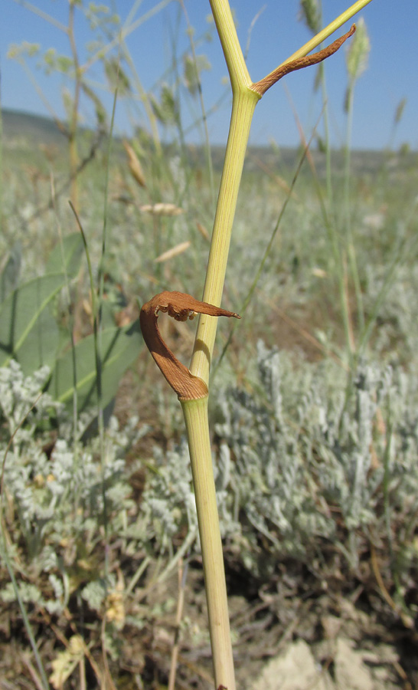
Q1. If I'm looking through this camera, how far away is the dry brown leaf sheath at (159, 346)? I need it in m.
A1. 0.163 metres

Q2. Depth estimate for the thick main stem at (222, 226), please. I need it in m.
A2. 0.167 metres

